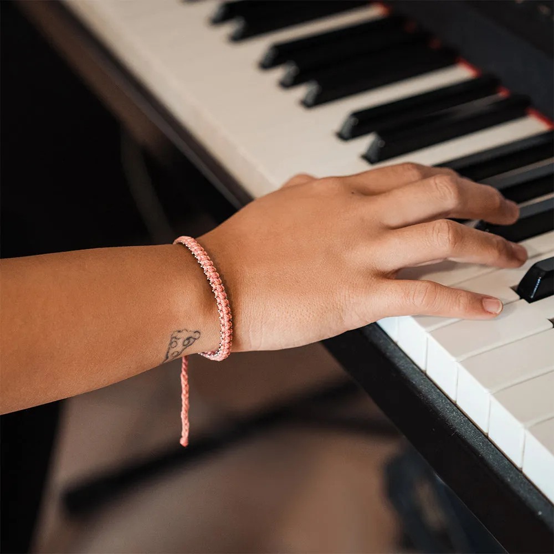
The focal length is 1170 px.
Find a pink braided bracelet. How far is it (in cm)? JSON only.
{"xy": [223, 323], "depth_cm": 51.6}
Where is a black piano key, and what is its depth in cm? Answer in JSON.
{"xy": [444, 126], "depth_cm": 61.6}
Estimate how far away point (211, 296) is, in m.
0.520
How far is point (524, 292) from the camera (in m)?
0.517
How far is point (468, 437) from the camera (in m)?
0.490
